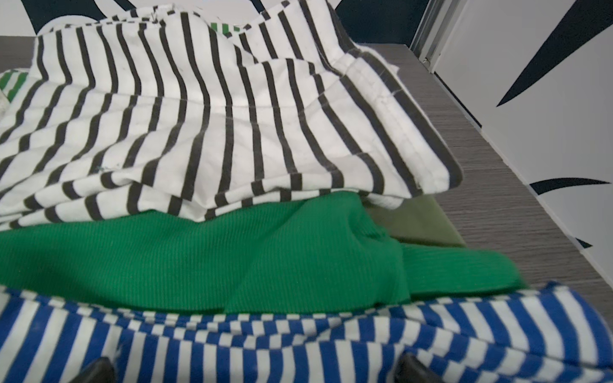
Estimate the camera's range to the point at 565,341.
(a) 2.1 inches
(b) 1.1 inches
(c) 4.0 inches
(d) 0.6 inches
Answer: (c) 4.0 inches
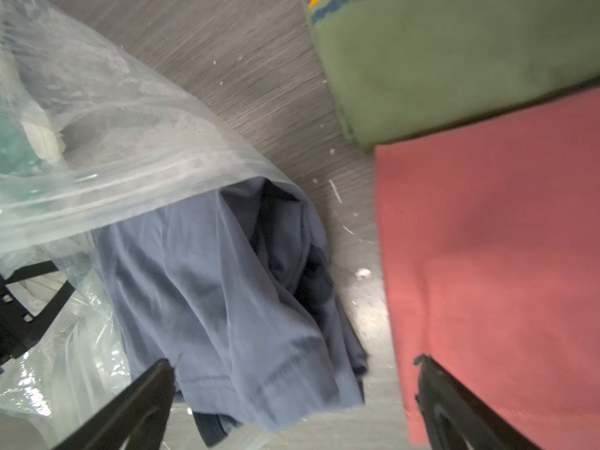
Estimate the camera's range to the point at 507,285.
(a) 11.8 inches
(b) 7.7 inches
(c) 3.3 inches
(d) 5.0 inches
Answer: (d) 5.0 inches
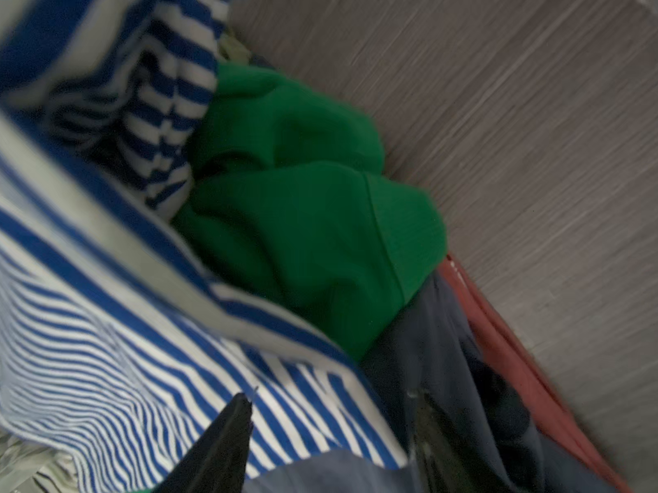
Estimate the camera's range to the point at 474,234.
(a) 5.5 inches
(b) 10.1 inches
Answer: (a) 5.5 inches
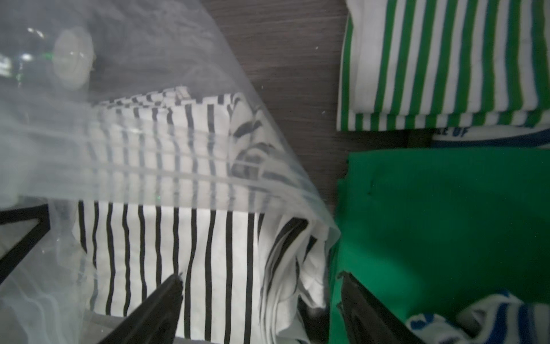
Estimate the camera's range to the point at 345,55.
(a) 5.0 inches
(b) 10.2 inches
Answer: (a) 5.0 inches
